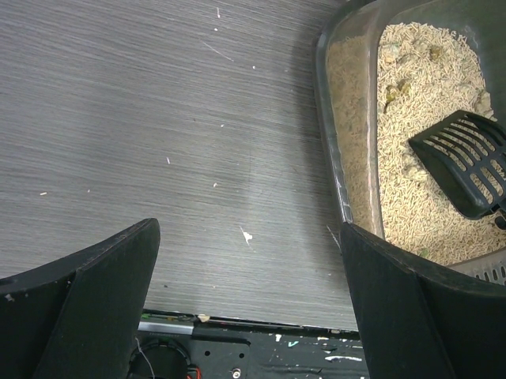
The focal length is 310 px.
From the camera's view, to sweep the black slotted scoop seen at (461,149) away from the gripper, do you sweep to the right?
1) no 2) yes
2
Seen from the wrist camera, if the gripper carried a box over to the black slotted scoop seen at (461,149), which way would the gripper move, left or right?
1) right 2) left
1
